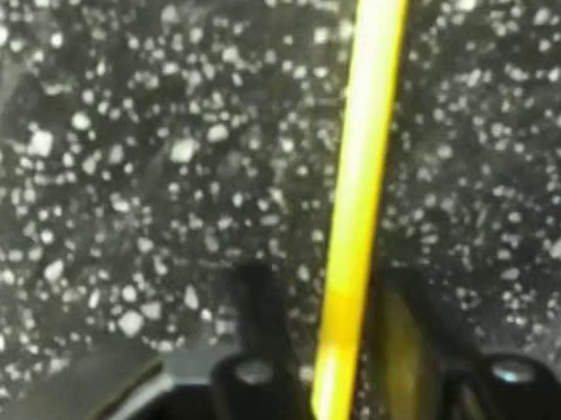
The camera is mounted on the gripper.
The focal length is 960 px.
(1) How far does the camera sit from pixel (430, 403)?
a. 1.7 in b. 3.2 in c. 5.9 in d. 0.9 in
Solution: c. 5.9 in
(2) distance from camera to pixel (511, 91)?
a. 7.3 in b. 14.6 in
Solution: a. 7.3 in
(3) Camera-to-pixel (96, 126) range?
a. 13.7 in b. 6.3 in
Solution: b. 6.3 in
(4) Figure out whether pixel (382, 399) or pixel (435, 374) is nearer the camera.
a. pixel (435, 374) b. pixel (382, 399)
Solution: a. pixel (435, 374)
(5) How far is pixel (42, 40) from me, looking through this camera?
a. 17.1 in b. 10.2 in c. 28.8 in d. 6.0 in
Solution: d. 6.0 in
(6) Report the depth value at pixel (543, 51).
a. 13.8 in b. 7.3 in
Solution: b. 7.3 in
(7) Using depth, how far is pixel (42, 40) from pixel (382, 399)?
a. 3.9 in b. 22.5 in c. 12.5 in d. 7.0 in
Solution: a. 3.9 in
